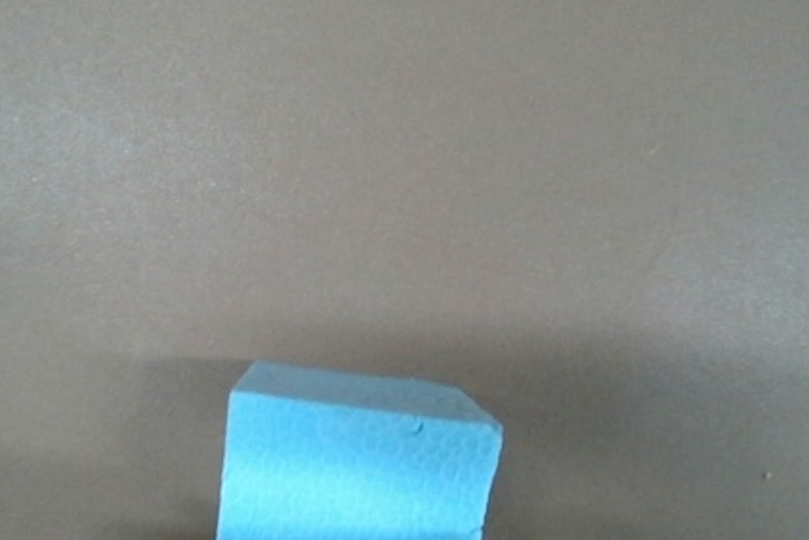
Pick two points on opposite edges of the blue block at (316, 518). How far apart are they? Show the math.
Real size: about 5.6 cm
Edge pixels: (222, 507), (479, 539)
Size in pixels = sqrt((479 - 222)^2 + (539 - 507)^2) = 259 px
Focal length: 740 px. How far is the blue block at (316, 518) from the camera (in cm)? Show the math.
Distance = focal length * real size / size in pixels = 740 * 5.6 / 259 = 16.0 cm
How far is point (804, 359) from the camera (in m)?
0.22
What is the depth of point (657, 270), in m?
0.21
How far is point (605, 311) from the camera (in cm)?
21.4
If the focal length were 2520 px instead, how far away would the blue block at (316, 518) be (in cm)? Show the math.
Distance = focal length * real size / size in pixels = 2520 * 5.6 / 259 = 54.5 cm
